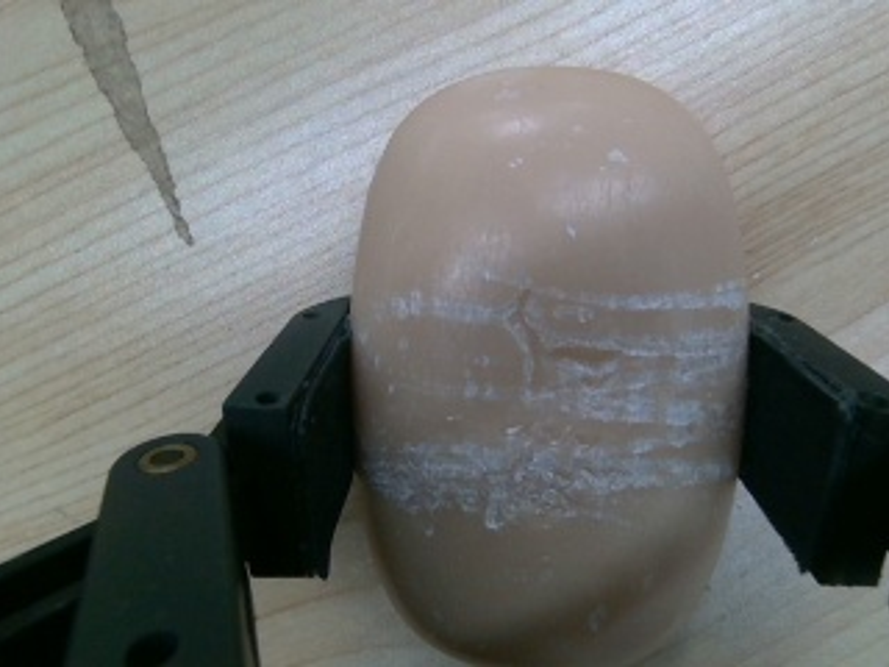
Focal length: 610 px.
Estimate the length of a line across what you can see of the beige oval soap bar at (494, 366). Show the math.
Physical span ≈ 5.1 cm
Endpoints: (356, 366), (743, 366)
Span in pixels = 743 − 356 = 387 px
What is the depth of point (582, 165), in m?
0.073
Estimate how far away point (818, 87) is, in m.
0.099
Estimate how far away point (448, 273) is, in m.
0.073
